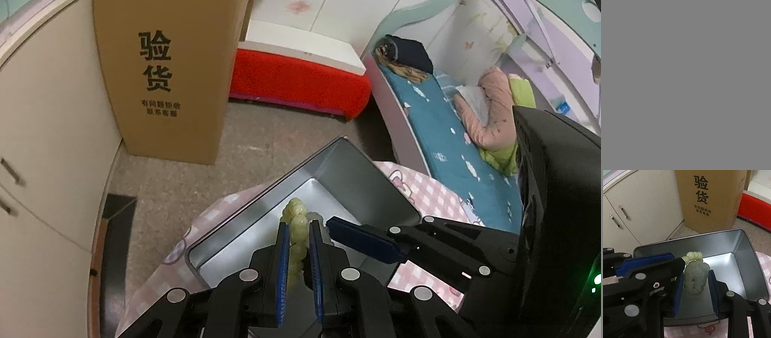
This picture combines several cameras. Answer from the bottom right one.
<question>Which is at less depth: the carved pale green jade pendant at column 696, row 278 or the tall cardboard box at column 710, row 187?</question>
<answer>the carved pale green jade pendant</answer>
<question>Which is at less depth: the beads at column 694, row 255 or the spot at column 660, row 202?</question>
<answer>the beads at column 694, row 255</answer>
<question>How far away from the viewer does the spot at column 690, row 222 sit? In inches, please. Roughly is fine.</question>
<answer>41 inches</answer>
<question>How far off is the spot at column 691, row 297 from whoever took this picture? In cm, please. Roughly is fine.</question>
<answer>15 centimeters</answer>
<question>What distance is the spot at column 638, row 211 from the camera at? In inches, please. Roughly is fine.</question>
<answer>23 inches</answer>
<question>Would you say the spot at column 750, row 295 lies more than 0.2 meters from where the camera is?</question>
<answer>nope</answer>
